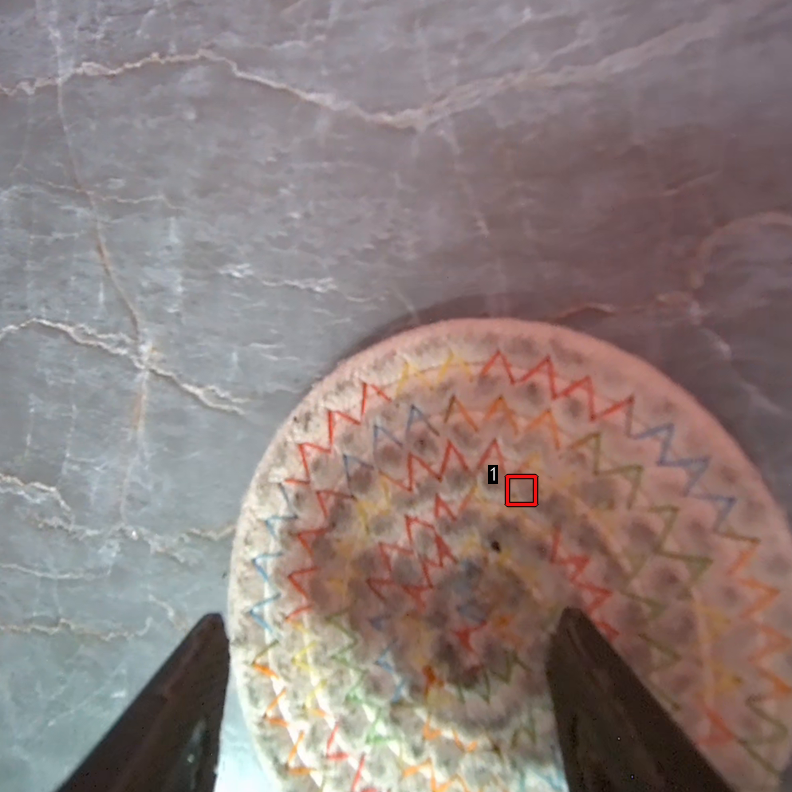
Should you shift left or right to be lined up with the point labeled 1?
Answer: right
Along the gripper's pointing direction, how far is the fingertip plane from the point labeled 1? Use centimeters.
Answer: 1.5 centimetres
